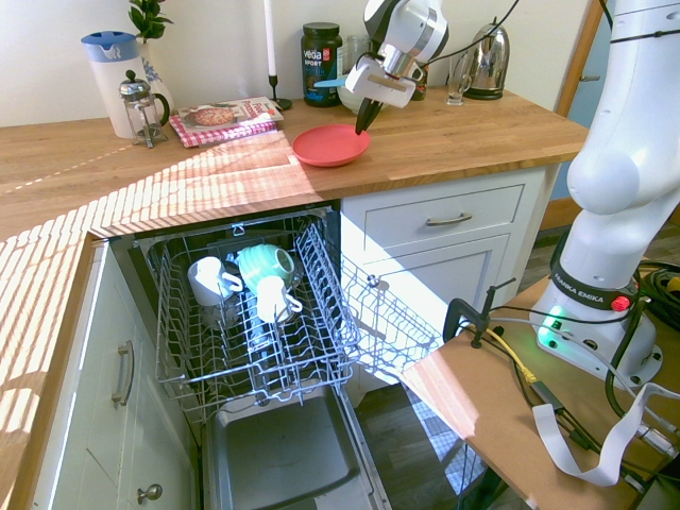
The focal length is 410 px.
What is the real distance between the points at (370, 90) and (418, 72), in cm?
13.1
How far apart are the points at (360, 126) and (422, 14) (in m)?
0.304
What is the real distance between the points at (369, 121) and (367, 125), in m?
0.012
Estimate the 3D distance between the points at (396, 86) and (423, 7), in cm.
21.5
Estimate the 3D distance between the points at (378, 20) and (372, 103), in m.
0.232
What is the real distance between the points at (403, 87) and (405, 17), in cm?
23.2
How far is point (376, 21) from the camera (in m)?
0.802
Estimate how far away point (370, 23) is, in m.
0.814
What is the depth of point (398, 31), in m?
0.815
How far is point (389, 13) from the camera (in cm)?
78.7
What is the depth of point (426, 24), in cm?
81.5
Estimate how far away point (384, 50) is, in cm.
93.9
